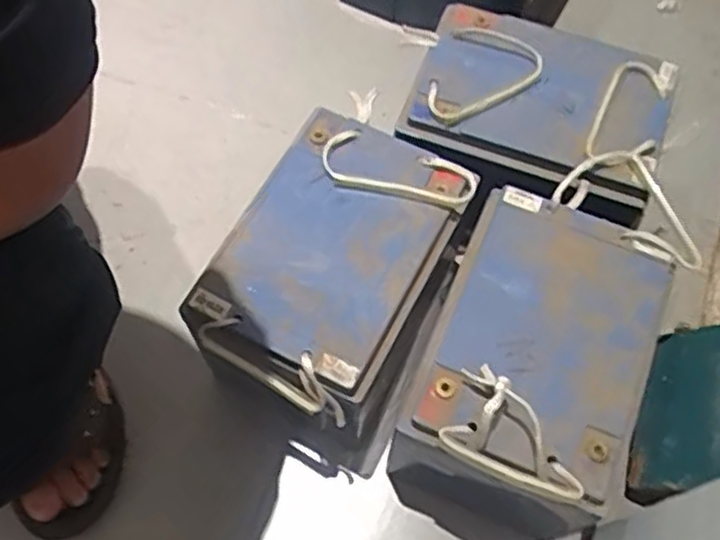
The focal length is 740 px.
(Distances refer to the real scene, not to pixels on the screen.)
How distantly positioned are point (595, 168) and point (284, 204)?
0.269 metres

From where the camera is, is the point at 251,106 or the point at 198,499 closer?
the point at 198,499

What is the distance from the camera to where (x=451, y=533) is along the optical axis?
0.665 m

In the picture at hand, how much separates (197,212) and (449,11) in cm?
33.8

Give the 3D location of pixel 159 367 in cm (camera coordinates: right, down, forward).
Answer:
(-19.5, 9.5, 72.5)

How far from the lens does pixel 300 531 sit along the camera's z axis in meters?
0.676

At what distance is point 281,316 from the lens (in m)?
0.565

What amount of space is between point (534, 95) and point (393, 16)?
1.020 ft

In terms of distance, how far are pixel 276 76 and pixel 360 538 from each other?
1.920ft

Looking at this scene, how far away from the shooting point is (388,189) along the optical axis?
0.613 m

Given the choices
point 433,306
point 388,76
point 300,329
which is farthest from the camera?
point 388,76

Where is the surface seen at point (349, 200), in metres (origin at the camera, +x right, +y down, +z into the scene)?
(-0.009, -0.057, 0.611)

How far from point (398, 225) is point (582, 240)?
0.150 m

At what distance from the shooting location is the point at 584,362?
54.9cm

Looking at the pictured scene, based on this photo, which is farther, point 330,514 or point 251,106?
point 251,106

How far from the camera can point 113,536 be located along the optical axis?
65.7 centimetres

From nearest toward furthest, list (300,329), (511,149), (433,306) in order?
(300,329) < (511,149) < (433,306)

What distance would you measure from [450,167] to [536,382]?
0.198m

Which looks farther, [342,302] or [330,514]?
[330,514]

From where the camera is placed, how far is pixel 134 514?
2.198ft

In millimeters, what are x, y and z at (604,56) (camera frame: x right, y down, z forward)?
(228, -199, 695)

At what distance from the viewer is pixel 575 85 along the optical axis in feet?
2.246

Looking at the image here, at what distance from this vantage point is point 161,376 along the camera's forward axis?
72.3 cm
